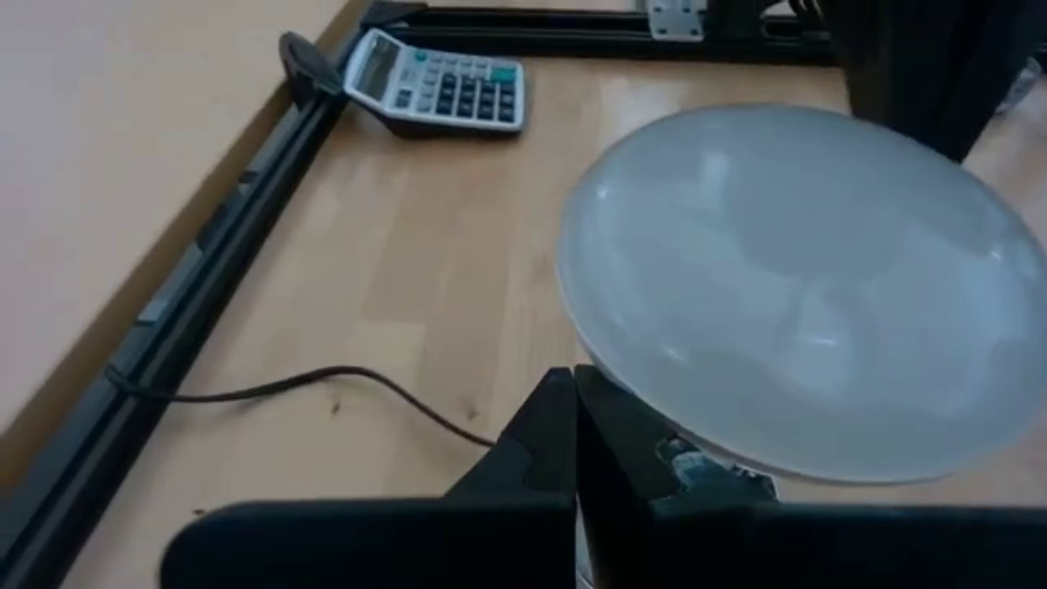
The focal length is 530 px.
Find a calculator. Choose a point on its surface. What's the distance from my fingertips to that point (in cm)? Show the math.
Where the fingertips would meet: pixel (576, 392), depth ≈ 11.0 cm
Calculator: pixel (437, 92), depth ≈ 43.8 cm
Ahead = object depth - fingertip depth = 43.8 - 11.0 = 32.8 cm
Right of the fingertips ≈ -8.4 cm
Down from the fingertips ≈ -19.1 cm
Distance = √(ahead² + right² + down²) = √(32.8² + (-8.4)² + (-19.1)²) = 38.9 cm
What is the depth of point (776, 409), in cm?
8.8
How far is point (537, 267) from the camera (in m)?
0.337
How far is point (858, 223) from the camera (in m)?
0.105
